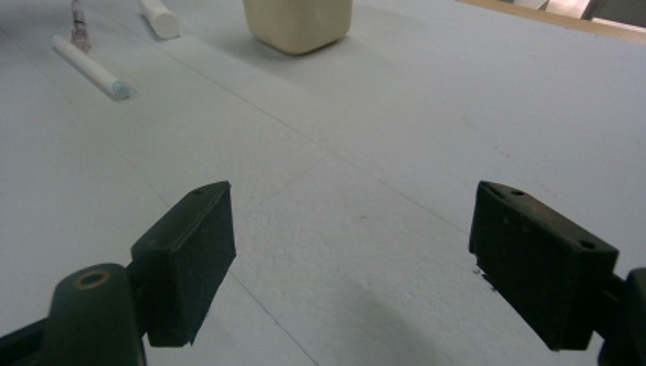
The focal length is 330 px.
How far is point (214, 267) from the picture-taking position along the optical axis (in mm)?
82

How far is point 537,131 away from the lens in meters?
0.22

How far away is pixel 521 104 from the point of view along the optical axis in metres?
0.24

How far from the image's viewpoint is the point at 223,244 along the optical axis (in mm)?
88

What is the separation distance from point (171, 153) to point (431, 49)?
240mm

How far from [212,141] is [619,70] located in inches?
12.76

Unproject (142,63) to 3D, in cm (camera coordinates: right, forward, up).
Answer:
(-16.1, 29.4, 10.7)

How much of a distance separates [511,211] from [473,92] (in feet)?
0.66

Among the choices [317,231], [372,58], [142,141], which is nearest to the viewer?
[317,231]

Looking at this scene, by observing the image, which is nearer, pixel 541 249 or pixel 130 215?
pixel 541 249

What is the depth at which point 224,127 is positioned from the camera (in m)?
0.23

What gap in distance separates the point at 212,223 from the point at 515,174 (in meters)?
0.18

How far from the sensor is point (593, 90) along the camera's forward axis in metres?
0.25

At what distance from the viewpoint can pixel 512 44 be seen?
30.5cm

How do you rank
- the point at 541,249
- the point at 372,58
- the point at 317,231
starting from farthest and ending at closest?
the point at 372,58, the point at 317,231, the point at 541,249

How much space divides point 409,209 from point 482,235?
8.2 centimetres

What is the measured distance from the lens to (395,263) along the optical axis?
0.15 m

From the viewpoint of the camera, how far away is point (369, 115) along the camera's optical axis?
0.766 feet

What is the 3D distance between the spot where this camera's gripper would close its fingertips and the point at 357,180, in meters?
0.08

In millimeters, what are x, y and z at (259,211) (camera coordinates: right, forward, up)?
(-33, 176, -15)

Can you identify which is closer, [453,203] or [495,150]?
[453,203]

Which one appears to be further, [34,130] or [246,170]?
[34,130]

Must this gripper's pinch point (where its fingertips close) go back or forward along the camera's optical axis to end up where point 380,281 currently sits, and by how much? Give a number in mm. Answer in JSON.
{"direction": "forward", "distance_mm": 34}

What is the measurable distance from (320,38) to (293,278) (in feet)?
0.72

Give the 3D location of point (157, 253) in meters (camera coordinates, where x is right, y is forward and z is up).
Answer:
(-0.032, 0.063, -0.014)

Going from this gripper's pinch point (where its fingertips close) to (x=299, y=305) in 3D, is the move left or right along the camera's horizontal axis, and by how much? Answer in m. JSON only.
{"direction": "left", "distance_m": 0.019}

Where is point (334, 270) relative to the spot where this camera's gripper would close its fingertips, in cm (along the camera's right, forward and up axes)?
(-0.3, 3.9, -3.4)
